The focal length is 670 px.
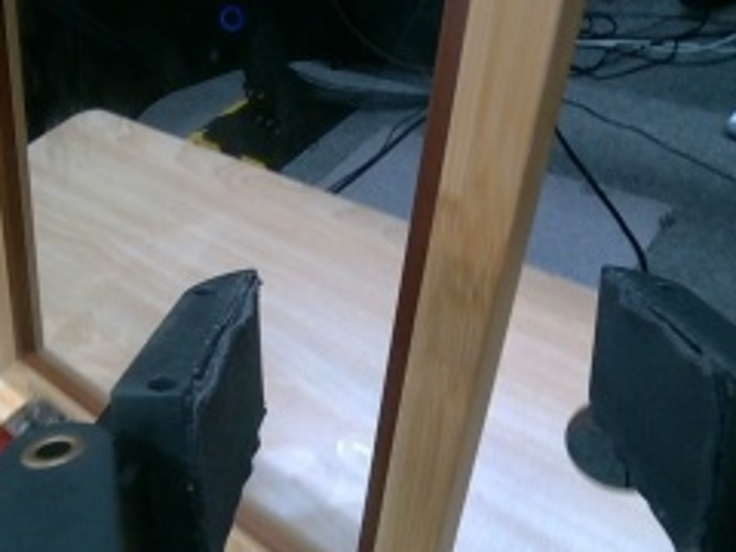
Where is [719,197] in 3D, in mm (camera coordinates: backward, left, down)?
(-1359, -723, -161)

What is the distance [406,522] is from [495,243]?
82mm

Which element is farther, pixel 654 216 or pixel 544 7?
pixel 654 216

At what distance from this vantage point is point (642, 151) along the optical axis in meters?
1.50

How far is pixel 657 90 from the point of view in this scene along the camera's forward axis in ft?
5.43

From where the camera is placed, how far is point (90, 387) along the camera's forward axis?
0.910ft

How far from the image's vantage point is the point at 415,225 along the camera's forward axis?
14.7cm

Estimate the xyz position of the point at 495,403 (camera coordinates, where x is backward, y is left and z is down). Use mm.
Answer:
(-344, -66, 66)

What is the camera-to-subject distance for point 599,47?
1.84 metres

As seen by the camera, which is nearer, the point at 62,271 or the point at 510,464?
the point at 62,271

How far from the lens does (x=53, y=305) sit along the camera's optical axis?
284 mm

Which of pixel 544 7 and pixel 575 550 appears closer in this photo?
pixel 544 7

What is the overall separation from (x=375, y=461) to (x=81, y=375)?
0.17 metres

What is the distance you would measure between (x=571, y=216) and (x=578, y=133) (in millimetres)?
301

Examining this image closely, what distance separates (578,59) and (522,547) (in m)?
1.76

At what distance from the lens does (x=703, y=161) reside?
144.6 cm

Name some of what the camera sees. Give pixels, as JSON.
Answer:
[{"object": "upright glass lid", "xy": [492, 210]}]

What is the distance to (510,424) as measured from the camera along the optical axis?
33.4cm
